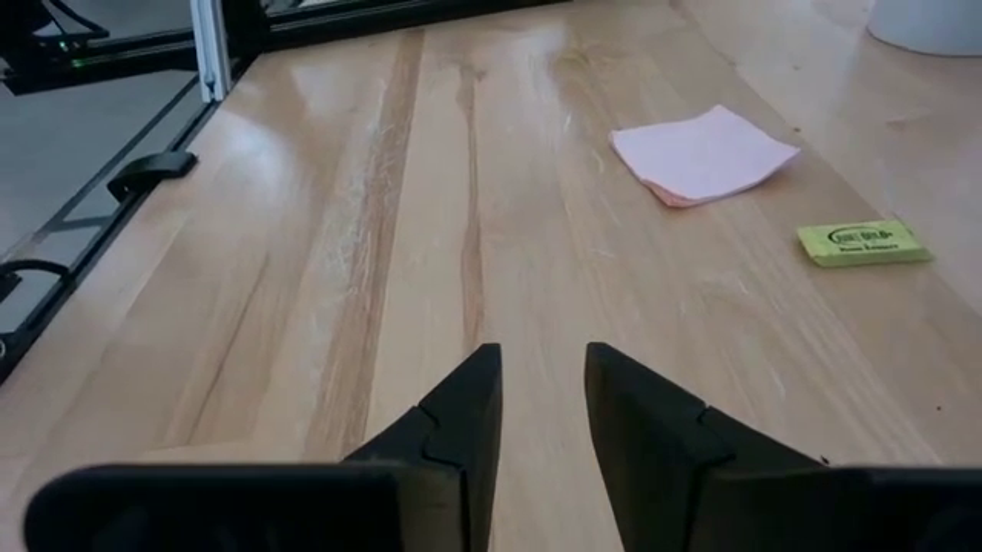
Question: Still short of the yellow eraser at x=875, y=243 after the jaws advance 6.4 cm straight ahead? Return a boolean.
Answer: True

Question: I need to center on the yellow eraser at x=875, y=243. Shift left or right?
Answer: Right.

